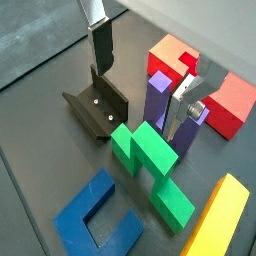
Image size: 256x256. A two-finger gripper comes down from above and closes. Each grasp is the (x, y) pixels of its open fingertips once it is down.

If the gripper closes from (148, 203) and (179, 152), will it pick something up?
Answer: Yes

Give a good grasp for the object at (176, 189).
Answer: [[132, 180], [164, 137]]

